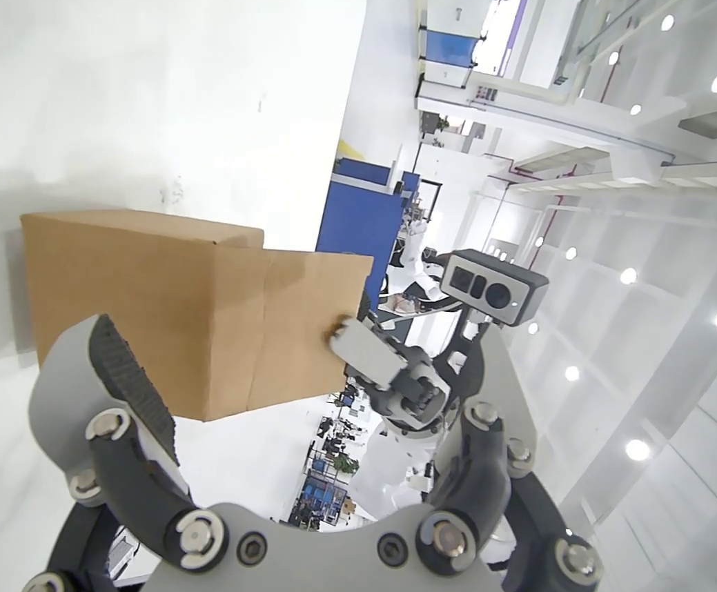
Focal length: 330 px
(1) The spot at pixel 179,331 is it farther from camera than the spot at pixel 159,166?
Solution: no
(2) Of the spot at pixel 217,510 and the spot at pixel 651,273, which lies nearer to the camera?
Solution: spot at pixel 217,510
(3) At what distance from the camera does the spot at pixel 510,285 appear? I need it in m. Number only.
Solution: 0.232
